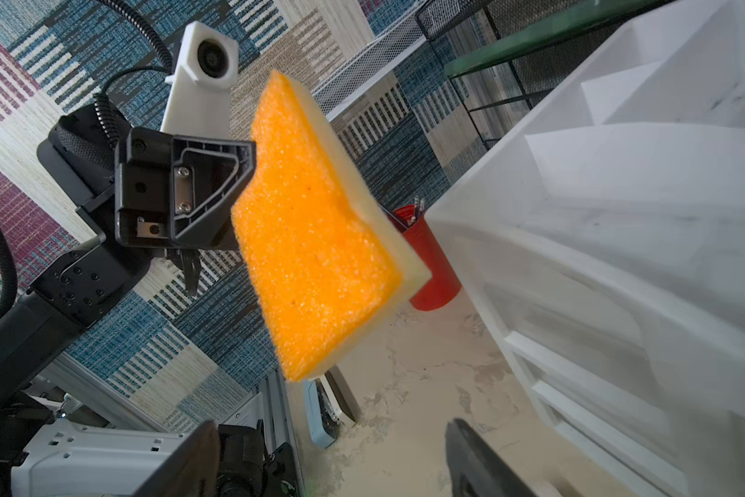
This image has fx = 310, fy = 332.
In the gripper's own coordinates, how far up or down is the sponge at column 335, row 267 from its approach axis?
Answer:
up: 0.036 m
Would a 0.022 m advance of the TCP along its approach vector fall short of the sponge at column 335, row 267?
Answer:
yep
